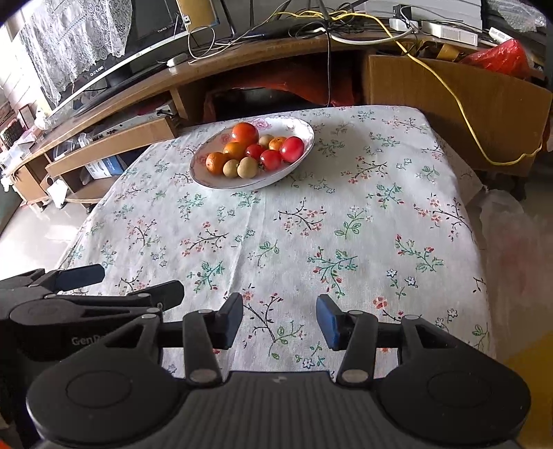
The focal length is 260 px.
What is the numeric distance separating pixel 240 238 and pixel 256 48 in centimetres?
38.2

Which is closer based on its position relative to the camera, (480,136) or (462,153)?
(480,136)

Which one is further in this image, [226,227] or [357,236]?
[226,227]

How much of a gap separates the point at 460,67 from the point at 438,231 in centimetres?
34.6

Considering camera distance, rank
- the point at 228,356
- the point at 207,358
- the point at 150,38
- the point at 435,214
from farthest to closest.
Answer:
the point at 150,38, the point at 435,214, the point at 228,356, the point at 207,358

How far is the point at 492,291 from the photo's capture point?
0.389m

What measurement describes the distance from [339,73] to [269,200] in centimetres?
47.2

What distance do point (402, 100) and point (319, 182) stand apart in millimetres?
268

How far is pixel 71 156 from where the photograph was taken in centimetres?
60.2

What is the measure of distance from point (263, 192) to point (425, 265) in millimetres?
212

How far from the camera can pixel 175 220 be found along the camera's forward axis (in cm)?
33.0

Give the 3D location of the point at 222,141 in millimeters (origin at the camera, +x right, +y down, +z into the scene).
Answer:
(-92, -163, 395)

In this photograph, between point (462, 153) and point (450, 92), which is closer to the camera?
point (450, 92)

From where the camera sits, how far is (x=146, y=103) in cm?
54.6

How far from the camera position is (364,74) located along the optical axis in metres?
0.462

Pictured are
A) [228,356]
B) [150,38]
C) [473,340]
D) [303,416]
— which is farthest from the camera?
[150,38]

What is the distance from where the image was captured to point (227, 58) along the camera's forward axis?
1.284ft

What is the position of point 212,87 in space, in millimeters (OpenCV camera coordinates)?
(-157, -364, 521)

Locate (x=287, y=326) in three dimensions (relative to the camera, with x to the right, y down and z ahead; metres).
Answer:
(0.007, 0.073, 0.209)

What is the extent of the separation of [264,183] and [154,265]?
166 millimetres

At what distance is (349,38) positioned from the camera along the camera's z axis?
34.7 cm

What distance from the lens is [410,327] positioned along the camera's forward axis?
7.7cm

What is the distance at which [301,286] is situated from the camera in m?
0.230
